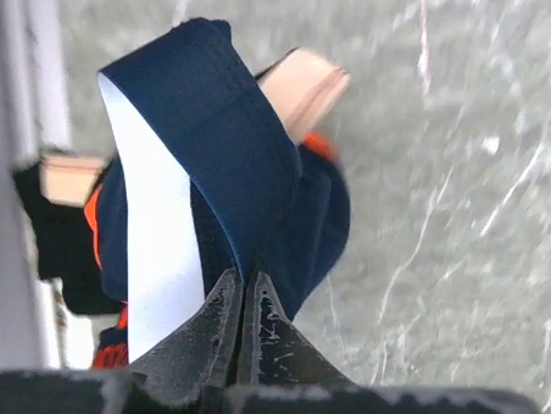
[request] For this image, determine the depth of the spot at (x=62, y=37). Use m. Leave out the unit.
[reply] 0.410
[request] I want to know how far the spot at (x=468, y=48) is from the camera. Use m. Leave out the unit.
[reply] 0.404
[request] distance camera the spot at (x=51, y=161)
Use m. Leave out the unit.
[reply] 0.396
[request] What's the range from the camera to the spot at (x=471, y=128)? Use m. Leave out the unit.
[reply] 0.405
[request] What's the range from the camera to the spot at (x=351, y=79)? Use m. Leave out the unit.
[reply] 0.406
[request] What's the spatial distance between the spot at (x=418, y=34) and the spot at (x=51, y=161)? Use m. Leave out the unit.
[reply] 0.295
